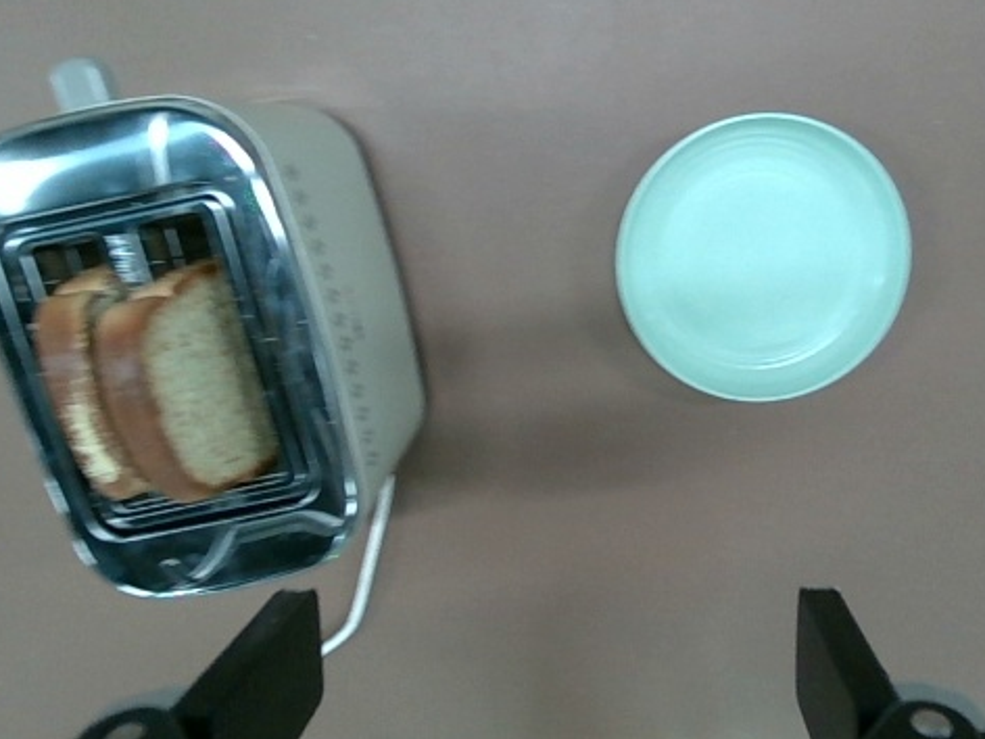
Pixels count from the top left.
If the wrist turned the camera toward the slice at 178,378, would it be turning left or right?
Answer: Left.
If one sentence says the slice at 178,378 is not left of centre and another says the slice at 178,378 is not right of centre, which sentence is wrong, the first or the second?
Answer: The first.
